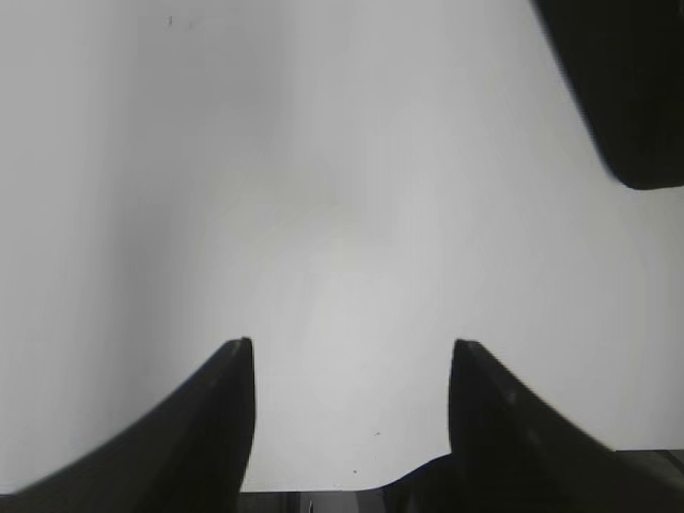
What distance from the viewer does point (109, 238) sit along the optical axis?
270 mm

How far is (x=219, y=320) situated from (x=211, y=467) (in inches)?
7.89

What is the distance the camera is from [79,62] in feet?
0.830

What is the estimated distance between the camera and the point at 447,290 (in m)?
0.287

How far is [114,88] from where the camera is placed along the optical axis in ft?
0.841

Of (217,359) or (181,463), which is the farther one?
(217,359)

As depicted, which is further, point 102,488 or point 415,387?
point 415,387

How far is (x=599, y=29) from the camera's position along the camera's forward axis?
253 mm

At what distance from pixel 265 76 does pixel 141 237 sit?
103 mm

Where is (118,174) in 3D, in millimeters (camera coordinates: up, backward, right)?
(32, -264, -112)

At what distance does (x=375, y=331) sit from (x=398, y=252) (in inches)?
1.81

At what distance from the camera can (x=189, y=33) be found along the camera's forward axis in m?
0.254

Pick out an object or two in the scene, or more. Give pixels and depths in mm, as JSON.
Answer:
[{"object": "bag", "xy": [630, 86], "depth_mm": 253}]

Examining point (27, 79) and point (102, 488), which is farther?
point (27, 79)

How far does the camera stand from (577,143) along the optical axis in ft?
0.904

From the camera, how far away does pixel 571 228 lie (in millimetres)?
284

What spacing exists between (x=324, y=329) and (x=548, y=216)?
135mm

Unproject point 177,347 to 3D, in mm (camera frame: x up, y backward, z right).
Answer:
(-59, -284, -88)
